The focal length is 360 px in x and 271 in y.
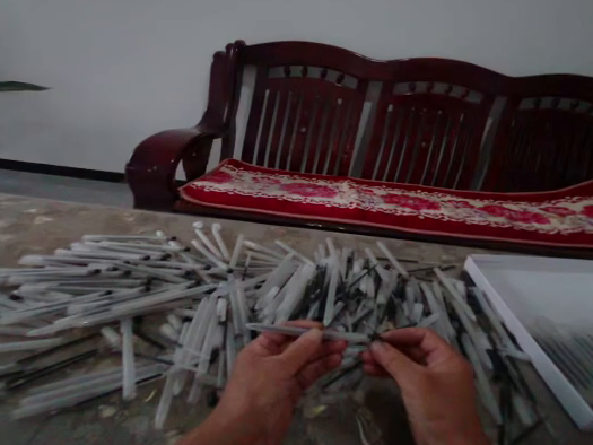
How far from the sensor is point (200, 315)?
462mm

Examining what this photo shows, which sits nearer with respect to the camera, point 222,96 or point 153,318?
point 153,318

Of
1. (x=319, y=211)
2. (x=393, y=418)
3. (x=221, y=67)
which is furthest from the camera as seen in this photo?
(x=221, y=67)

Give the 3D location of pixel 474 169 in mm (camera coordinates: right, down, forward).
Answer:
(746, -295, 1422)

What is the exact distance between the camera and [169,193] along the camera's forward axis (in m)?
1.006

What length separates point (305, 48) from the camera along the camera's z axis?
3.994 feet

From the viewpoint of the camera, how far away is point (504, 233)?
3.252 feet

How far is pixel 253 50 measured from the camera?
49.04 inches

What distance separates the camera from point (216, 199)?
1.029 metres

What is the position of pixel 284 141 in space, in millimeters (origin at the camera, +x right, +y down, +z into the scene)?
(-49, -437, 1390)

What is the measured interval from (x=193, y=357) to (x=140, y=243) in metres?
0.274

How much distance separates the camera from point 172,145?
3.211 feet

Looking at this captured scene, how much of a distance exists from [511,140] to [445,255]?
42.71 inches

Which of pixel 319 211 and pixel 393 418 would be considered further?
pixel 319 211

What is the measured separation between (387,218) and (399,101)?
2.324 feet

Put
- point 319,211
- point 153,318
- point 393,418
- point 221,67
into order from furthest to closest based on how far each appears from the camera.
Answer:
point 221,67 > point 319,211 > point 153,318 > point 393,418

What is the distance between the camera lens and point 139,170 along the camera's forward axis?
36.92 inches

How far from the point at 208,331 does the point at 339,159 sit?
1.113 meters

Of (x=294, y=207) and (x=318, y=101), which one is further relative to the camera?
(x=318, y=101)

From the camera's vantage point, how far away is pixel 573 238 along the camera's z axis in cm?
101.6

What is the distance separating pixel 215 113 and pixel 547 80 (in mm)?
1304

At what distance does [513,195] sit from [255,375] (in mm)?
1478

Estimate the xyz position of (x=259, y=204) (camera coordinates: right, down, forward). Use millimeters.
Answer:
(-104, -72, 1011)
